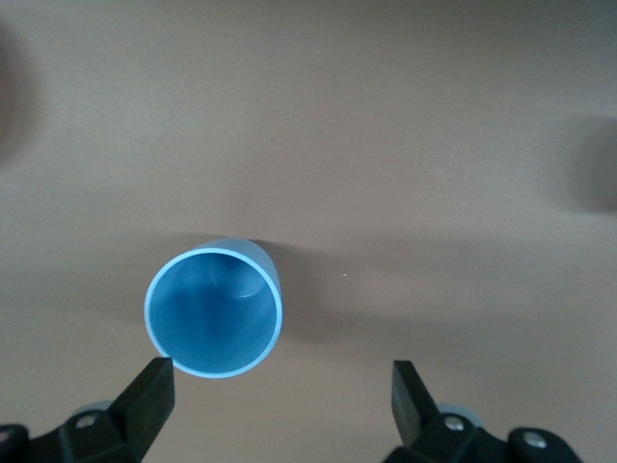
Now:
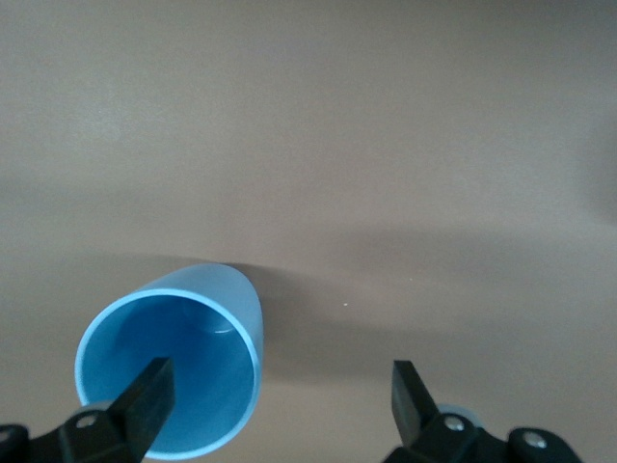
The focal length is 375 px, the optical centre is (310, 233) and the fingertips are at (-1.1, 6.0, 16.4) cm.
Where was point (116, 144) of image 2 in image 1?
[157, 140]
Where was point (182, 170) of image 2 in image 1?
[211, 162]
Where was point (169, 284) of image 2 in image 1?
[208, 246]
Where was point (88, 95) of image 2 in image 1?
[134, 100]
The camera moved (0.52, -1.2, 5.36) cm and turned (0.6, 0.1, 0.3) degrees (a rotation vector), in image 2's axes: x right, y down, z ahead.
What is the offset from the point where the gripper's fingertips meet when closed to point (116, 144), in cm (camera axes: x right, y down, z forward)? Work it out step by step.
Match in image 1: (157, 140)
Lens distortion: small
Without the rotation = (157, 140) rotated by (-0.6, -0.1, -0.3) degrees = (156, 145)
Parallax in x = 156 − 116 = 40 px
Pixels from centre = 156 − 310 = -154 px
Depth = (focal length × move right − pixels from centre × move ahead) ÷ parallax = (375 × 0.52 − (-154) × 5.36) ÷ 40 = (195 − (-825.44)) ÷ 40 = 1020.44 ÷ 40 = 25.5 cm
Right of the camera ≈ -13.4 cm
Down from the camera ≈ -6.1 cm
Offset = (right, down, depth) − fingertips = (-13.4, -6.1, 25.5) − (-1.1, 6.0, 16.4) = (-12.3, -12.1, 9.1) cm
Between the fingers? no
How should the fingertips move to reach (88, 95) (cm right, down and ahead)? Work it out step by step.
Match in image 1: (134, 100)
Lens distortion: small
Without the rotation = (134, 100) rotated by (-0.6, -0.1, -0.3) degrees = (133, 105)
Parallax in x = 133 − 88 = 45 px
Pixels from centre = 133 − 310 = -177 px
Depth = (focal length × move right − pixels from centre × move ahead) ÷ parallax = (375 × 0.52 − (-177) × 5.36) ÷ 45 = (195 − (-948.72)) ÷ 45 = 1143.72 ÷ 45 = 25.4 cm
Right of the camera ≈ -15.4 cm
Down from the camera ≈ -9.4 cm
Offset = (right, down, depth) − fingertips = (-15.4, -9.4, 25.4) − (-1.1, 6.0, 16.4) = (-14.3, -15.4, 9.0) cm
Between the fingers? no
